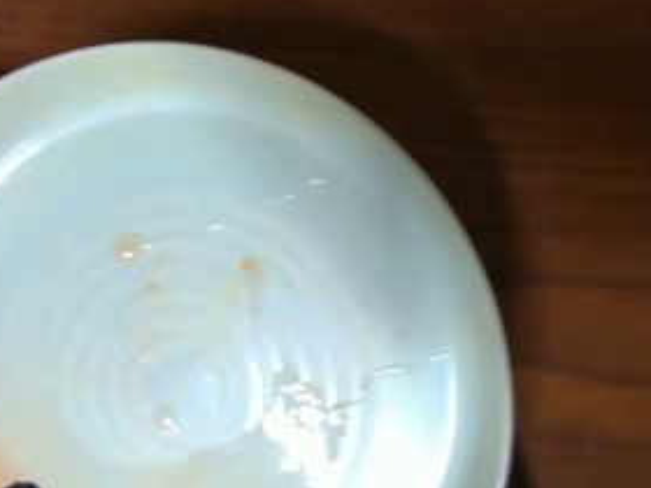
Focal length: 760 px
1. Guess how far point (291, 317) is from the lens. Round it. Tell me briefly.
Point (291, 317) sits about 23 centimeters away.
2. How much distance separates the camera from point (417, 84)? Round it. Tell me briefly.
Roughly 24 centimeters.
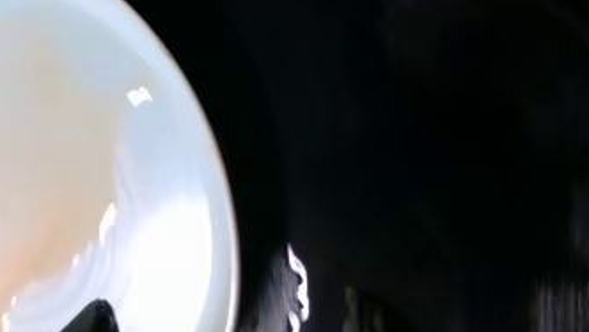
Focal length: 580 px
3. Guess how far point (582, 141) is from the lens. Round it. Tell me briefly.
Point (582, 141) sits about 15 centimeters away.
4. How much distance separates the camera from point (251, 38)? Round it. Tell me briefly.
Roughly 16 centimeters.
